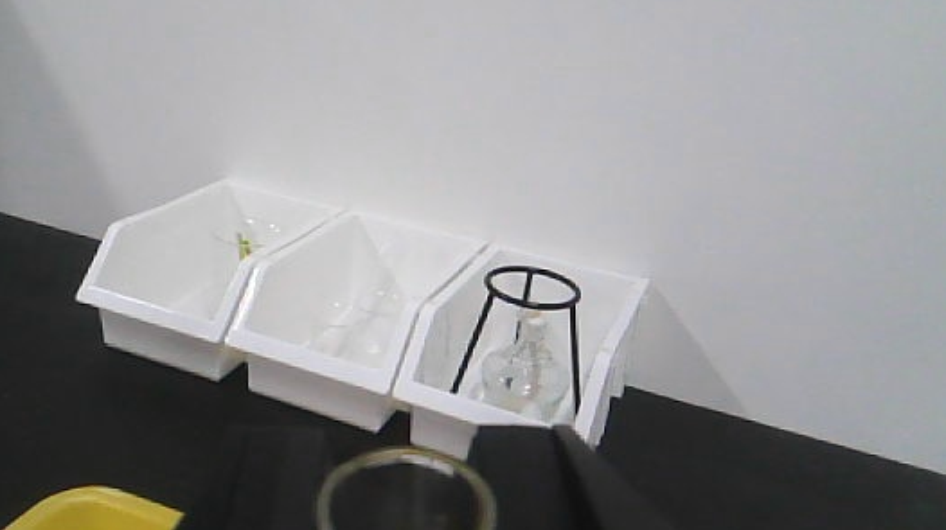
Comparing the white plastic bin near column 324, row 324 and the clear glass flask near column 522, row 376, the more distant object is the white plastic bin.
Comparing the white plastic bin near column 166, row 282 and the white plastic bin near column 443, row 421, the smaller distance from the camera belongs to the white plastic bin near column 443, row 421.
